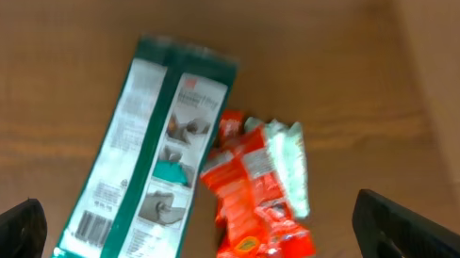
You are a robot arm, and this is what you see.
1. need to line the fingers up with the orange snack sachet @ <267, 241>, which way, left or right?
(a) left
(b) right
b
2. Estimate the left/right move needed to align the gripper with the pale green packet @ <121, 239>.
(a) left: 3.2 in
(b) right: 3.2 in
a
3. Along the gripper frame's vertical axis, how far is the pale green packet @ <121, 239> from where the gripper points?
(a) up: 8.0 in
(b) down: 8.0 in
b
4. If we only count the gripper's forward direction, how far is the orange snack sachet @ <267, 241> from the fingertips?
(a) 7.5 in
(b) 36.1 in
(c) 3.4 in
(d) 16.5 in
a
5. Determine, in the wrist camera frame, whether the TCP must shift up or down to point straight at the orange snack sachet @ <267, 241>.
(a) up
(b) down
b
